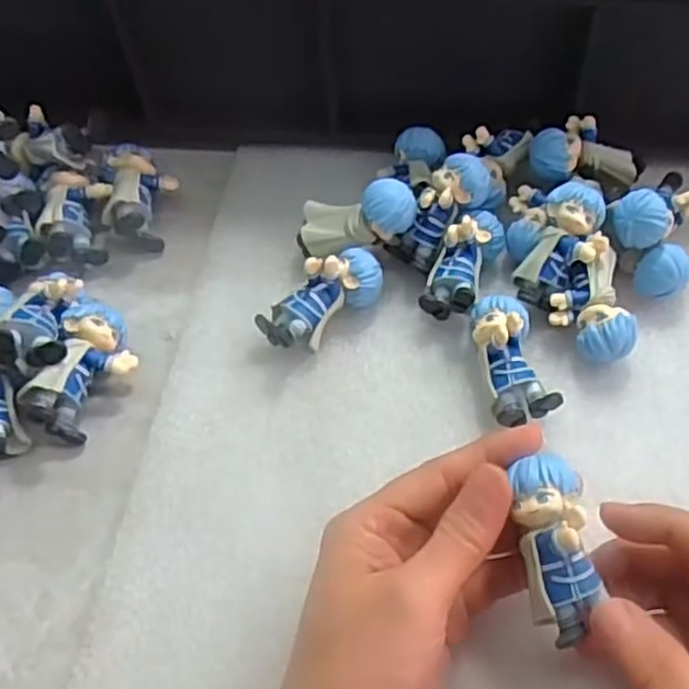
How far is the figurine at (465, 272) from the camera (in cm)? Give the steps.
Edge pixels: (489, 212), (434, 317)
True span ≈ 5.8 cm
Apparent span = sqrt((489 - 434)^2 + (317 - 212)^2) = 119 px
Focal length ≈ 760 px
Depth = focal length * true span / apparent span = 760 * 5.8 / 119 = 37.0 cm
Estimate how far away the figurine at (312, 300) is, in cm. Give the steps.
Edge pixels: (268, 340), (372, 253)
True span ≈ 6.4 cm
Apparent span = sqrt((372 - 268)^2 + (340 - 253)^2) = 136 px
Depth = focal length * true span / apparent span = 760 * 6.4 / 136 = 35.8 cm
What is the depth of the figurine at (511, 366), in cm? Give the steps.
Edge pixels: (485, 295), (536, 419)
True span ≈ 6.0 cm
Apparent span = sqrt((536 - 485)^2 + (419 - 295)^2) = 134 px
Depth = focal length * true span / apparent span = 760 * 6.0 / 134 = 34.0 cm
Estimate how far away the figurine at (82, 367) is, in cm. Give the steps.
Edge pixels: (118, 312), (43, 426)
True span ≈ 6.0 cm
Apparent span = sqrt((118 - 43)^2 + (426 - 312)^2) = 136 px
Depth = focal length * true span / apparent span = 760 * 6.0 / 136 = 33.5 cm
